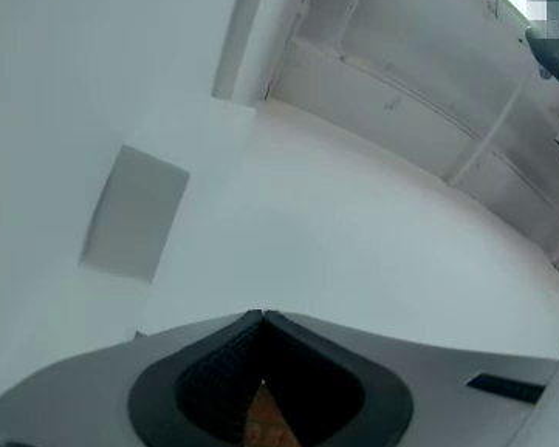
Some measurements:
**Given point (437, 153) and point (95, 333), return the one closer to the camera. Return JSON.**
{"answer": "point (95, 333)"}

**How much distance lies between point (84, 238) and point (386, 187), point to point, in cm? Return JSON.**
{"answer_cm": 128.5}

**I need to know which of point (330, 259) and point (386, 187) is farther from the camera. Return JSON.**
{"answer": "point (386, 187)"}

